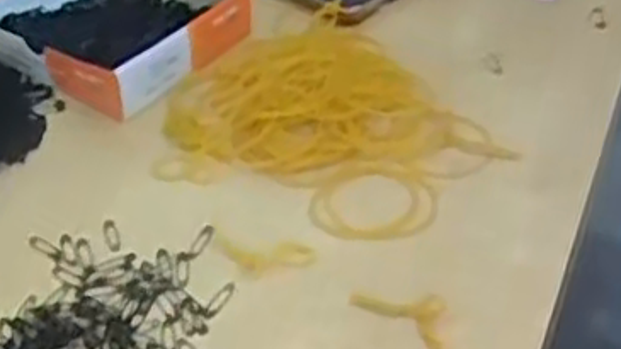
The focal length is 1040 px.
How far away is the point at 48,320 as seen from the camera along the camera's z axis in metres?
0.403

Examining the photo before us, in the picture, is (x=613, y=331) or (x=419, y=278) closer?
(x=419, y=278)

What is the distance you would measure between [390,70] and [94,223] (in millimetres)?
171

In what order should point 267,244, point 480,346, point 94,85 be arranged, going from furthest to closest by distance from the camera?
point 94,85, point 267,244, point 480,346

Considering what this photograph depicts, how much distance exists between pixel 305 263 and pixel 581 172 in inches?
5.19

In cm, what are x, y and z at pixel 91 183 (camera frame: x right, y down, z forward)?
(-9.9, 0.4, 46.9)

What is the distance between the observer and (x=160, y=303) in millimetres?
407

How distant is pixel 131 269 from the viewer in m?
0.423

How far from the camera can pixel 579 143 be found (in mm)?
476

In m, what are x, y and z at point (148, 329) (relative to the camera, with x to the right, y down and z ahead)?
(-0.061, 0.058, 0.395)

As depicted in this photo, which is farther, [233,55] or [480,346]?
[233,55]

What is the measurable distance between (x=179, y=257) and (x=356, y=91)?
0.125 m

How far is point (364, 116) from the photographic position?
0.484 meters

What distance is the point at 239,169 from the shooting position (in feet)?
1.546

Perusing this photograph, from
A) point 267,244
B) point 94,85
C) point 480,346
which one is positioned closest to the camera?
point 480,346

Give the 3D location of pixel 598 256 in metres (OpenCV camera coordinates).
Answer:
(0.262, 0.074, 0.956)

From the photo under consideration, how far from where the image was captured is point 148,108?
515 millimetres

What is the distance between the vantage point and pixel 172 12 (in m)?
0.577

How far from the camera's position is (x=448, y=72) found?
0.542 meters

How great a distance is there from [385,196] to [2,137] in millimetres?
186

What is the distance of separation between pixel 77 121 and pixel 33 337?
14.7 cm

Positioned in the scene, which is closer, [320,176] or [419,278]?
[419,278]

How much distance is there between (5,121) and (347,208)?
17.7 centimetres
